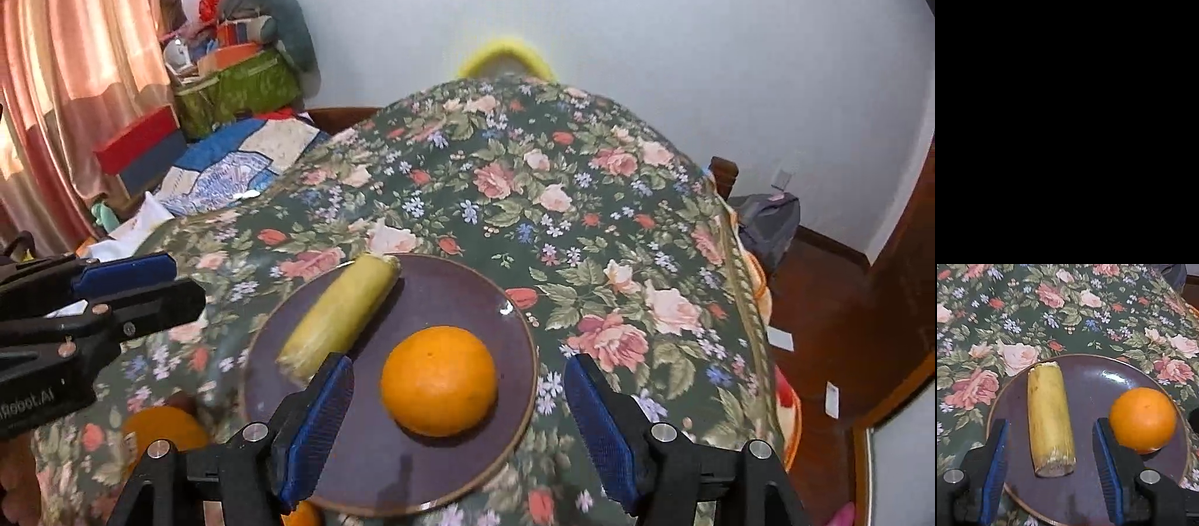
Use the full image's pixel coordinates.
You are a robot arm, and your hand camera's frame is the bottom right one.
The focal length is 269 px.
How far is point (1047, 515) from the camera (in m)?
0.179
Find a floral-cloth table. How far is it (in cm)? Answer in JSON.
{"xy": [966, 322], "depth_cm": 36.7}
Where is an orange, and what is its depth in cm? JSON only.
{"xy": [1143, 420], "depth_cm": 21.8}
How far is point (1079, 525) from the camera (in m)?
0.176
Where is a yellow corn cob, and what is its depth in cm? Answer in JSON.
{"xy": [1050, 420], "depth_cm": 22.2}
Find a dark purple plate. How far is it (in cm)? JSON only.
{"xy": [1084, 496], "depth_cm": 20.6}
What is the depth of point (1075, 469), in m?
0.224
